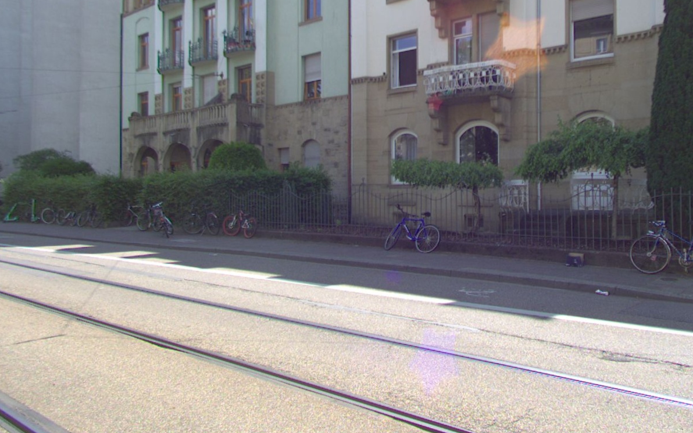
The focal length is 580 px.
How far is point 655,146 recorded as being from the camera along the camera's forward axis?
10393mm

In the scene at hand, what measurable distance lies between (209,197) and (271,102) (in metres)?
8.45

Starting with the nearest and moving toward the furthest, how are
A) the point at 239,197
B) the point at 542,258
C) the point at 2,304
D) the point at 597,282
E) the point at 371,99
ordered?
the point at 2,304 < the point at 597,282 < the point at 542,258 < the point at 239,197 < the point at 371,99

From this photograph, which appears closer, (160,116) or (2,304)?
(2,304)

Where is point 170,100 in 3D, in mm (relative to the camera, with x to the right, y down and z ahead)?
(-9658, -6292, 32999)

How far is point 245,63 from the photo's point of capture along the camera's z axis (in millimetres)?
27782

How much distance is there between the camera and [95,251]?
15959 mm

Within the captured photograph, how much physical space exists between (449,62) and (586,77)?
16.1 ft

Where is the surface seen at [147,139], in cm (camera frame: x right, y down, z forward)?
(-1008, -387, 3085)

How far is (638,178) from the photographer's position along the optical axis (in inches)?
622

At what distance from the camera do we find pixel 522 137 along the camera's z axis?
58.5ft

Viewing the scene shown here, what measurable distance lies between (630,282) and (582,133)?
3.88 m

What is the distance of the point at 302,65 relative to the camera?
2576 cm

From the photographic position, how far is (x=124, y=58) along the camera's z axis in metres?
37.1

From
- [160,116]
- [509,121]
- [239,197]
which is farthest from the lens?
[160,116]

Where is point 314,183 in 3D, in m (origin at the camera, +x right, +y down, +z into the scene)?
(-1.16, -1.21, 21.70)

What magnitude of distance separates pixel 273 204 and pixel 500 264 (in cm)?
1092

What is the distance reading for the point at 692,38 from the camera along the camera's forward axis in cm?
983

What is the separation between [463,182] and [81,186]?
18718mm

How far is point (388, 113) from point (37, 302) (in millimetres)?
15769

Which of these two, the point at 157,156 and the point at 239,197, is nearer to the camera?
the point at 239,197

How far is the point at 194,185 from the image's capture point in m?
20.3

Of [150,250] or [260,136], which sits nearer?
[150,250]
